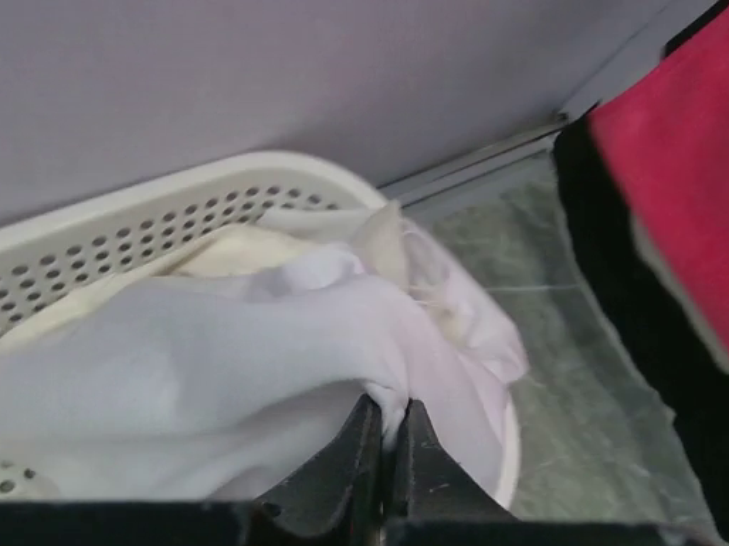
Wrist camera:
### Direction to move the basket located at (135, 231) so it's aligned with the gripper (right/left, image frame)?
Right.

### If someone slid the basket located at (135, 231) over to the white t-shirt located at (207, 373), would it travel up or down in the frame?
Down.

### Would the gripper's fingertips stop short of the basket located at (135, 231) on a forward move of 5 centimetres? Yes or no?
Yes.

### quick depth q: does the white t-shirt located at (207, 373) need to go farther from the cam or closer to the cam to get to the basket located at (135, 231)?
Farther.

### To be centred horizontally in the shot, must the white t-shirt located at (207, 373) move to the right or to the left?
Right.

